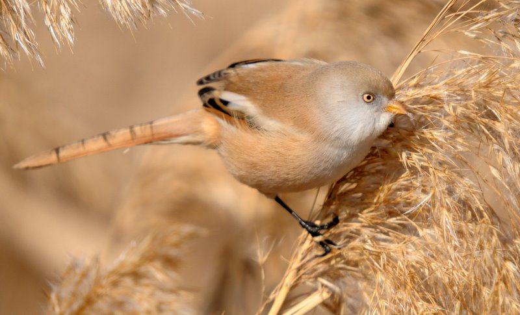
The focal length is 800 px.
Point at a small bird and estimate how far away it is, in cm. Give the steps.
Pixel: (270, 126)
Opposite edges: (17, 165), (403, 113)
Size in the image = sqrt((403 - 17)**2 + (165 - 113)**2) = 389 px
Physical size ~ 14.6 cm
Depth = focal length * physical size / size in the image = 800 * 14.6 / 389 = 30.0 cm
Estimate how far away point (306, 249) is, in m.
0.283
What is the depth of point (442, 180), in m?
0.260
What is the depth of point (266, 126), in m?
0.301
